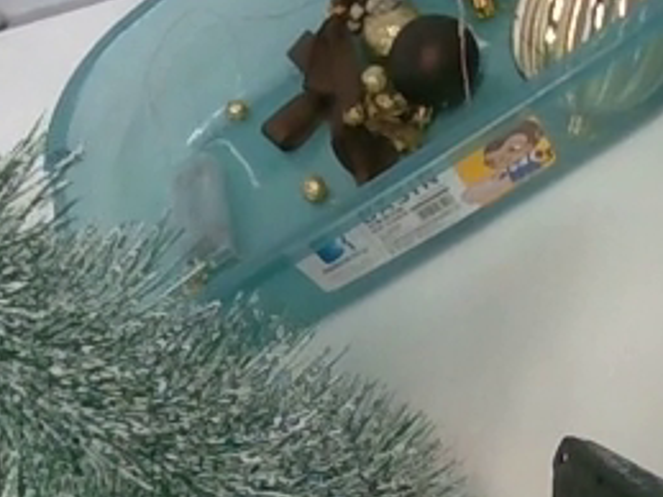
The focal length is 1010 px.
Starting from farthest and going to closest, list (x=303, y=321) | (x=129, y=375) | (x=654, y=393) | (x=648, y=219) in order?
(x=303, y=321)
(x=648, y=219)
(x=654, y=393)
(x=129, y=375)

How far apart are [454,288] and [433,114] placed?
10.7 centimetres

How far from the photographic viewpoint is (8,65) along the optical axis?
0.861 metres

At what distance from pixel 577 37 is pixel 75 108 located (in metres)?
0.314

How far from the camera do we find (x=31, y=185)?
273 mm

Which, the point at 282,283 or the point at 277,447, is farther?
the point at 282,283

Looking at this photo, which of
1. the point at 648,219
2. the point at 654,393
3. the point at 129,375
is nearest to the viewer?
the point at 129,375

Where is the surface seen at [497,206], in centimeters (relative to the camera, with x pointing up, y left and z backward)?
(2.0, -8.0, -49.7)

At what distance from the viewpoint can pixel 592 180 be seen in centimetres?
47.6

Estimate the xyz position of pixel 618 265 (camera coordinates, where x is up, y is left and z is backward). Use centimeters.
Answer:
(-0.8, -12.5, -44.5)

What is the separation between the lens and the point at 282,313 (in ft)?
1.603

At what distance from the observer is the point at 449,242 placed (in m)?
0.501

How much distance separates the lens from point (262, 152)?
0.611 m

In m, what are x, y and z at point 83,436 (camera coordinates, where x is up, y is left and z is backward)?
(-0.054, 0.072, -0.283)

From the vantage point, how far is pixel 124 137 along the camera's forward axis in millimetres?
629

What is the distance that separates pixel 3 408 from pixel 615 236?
0.937 feet

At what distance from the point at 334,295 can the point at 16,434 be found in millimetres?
236

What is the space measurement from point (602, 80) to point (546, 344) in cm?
11.4

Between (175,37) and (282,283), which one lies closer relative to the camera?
(282,283)

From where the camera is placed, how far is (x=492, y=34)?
0.555 meters

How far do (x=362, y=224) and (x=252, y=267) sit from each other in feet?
0.173

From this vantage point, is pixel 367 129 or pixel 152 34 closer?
pixel 367 129

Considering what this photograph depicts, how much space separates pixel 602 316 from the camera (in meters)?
0.435
